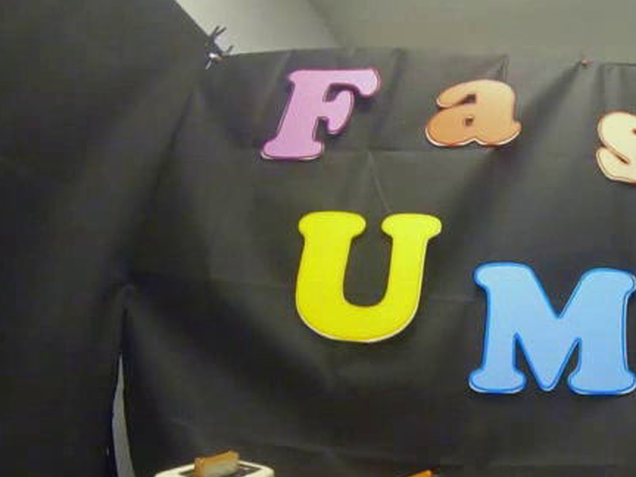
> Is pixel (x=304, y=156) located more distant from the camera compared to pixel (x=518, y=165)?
Yes.
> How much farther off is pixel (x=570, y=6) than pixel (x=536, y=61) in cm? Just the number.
103.8
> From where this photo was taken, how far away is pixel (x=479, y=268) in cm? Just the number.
86.4
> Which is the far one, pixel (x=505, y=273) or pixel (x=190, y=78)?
pixel (x=190, y=78)
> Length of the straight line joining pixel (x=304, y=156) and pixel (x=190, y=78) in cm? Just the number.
67.7
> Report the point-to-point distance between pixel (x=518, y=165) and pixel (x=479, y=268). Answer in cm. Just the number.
27.0
